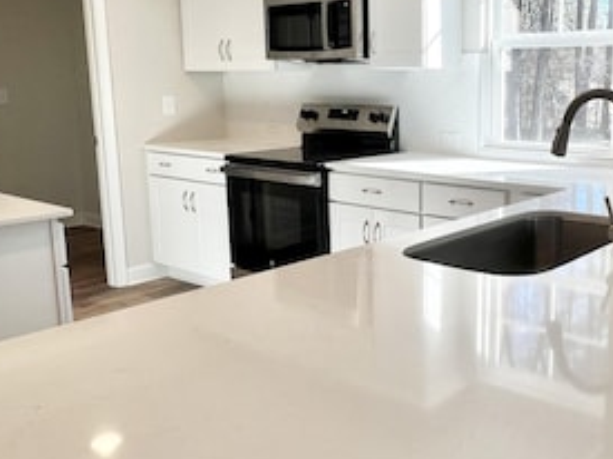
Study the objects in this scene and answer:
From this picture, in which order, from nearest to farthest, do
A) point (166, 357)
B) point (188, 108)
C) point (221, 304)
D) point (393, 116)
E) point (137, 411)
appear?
point (137, 411) < point (166, 357) < point (221, 304) < point (393, 116) < point (188, 108)

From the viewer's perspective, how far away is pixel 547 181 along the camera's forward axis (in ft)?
9.12

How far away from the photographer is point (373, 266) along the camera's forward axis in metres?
1.54

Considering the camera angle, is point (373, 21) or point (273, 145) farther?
point (273, 145)

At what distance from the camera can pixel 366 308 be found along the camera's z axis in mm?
1263

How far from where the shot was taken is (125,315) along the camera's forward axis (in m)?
1.36

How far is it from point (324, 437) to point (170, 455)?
0.17 metres

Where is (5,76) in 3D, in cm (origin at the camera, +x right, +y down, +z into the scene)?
(-233, -125, 623)

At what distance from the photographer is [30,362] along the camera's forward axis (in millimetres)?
1165

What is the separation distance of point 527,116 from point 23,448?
3008 millimetres

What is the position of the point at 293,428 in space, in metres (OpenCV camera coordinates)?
(-0.01, 0.24, 0.86)

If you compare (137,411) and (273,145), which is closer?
(137,411)

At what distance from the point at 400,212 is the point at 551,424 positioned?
2486mm

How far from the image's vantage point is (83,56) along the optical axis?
6.61m

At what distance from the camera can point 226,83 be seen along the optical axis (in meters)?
5.21

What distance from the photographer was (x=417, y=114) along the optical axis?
153 inches

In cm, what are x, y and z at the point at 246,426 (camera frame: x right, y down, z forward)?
(-6, 24, 88)

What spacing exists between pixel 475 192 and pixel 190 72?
2.72m

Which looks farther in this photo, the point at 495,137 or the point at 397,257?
the point at 495,137

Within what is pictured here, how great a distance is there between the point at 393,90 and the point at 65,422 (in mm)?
3326

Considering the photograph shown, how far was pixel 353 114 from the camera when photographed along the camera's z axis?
4172 millimetres

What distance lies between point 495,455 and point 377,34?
3.16 m

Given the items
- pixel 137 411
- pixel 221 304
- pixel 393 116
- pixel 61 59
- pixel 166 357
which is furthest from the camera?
pixel 61 59
